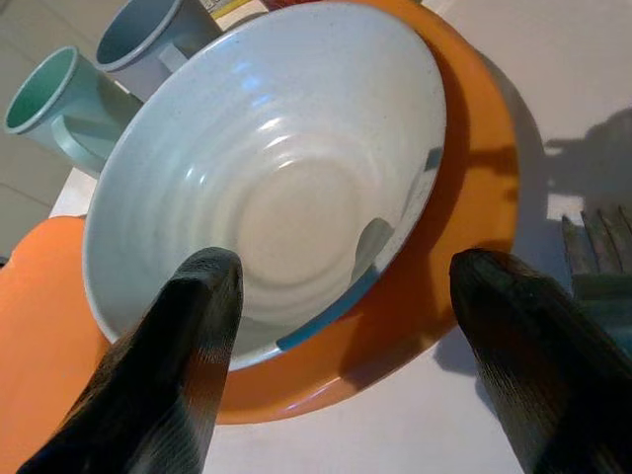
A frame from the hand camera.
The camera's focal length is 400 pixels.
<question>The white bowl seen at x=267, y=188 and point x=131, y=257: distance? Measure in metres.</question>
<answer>Straight line: 0.07 metres.</answer>
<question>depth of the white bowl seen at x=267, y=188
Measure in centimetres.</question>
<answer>I'd estimate 21 centimetres.</answer>
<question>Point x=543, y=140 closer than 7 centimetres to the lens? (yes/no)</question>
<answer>No</answer>
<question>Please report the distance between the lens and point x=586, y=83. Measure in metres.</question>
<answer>Approximately 0.17 metres.</answer>
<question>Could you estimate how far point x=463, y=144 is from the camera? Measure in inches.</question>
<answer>Its depth is about 5 inches.</answer>
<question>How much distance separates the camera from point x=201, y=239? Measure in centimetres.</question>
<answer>20 centimetres, roughly.</answer>
